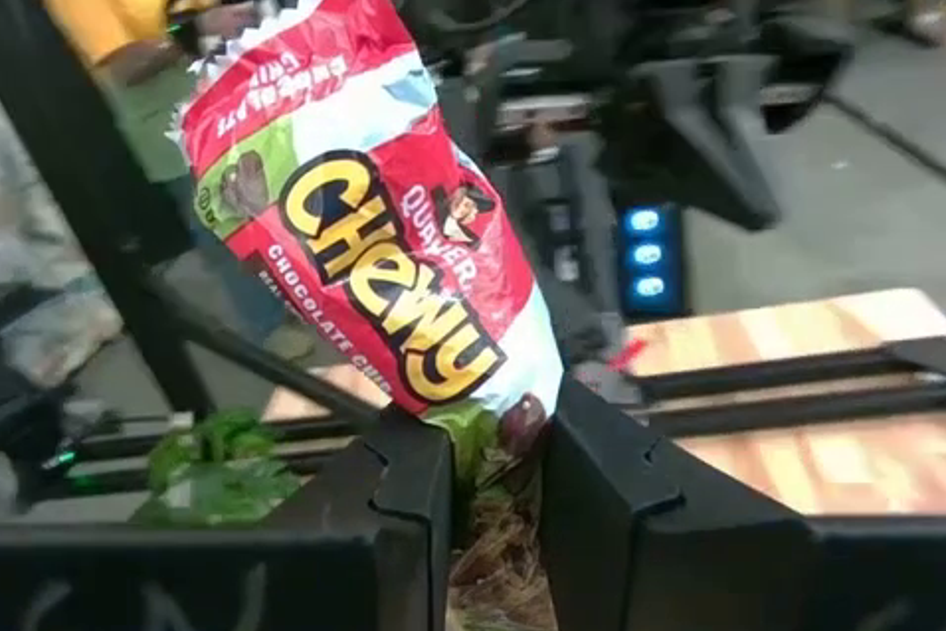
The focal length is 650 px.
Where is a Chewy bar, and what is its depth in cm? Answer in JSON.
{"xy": [345, 196], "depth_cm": 7.4}
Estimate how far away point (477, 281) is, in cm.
8.0
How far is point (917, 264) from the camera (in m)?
2.081
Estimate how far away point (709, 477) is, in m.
0.067
